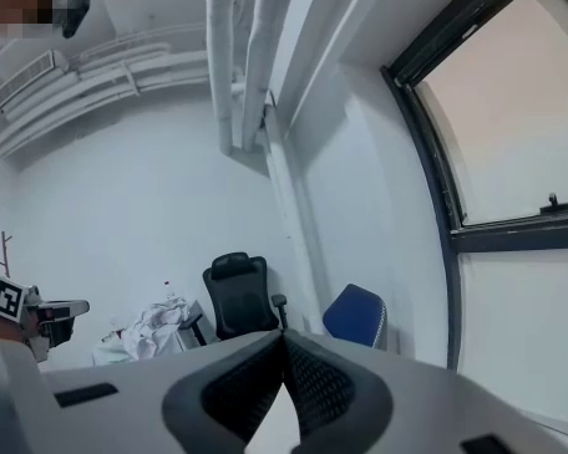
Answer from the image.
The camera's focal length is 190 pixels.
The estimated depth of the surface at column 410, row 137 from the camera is 70.3 centimeters.
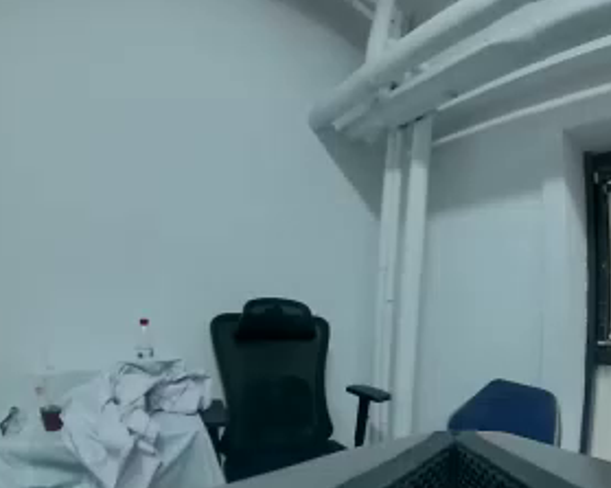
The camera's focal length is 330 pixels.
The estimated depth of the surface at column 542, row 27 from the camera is 79.8 centimeters.
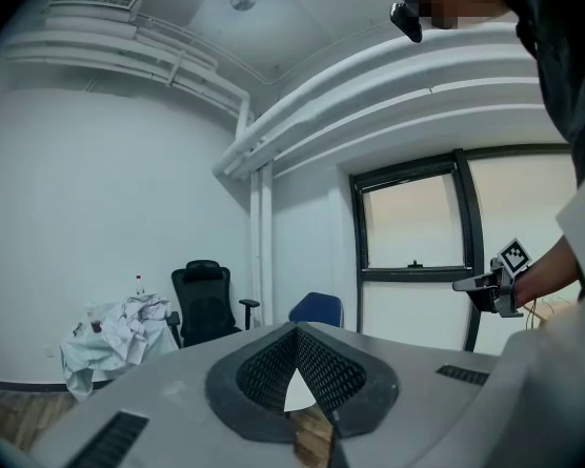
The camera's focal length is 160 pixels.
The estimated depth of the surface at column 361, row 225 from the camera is 129.7 centimeters.
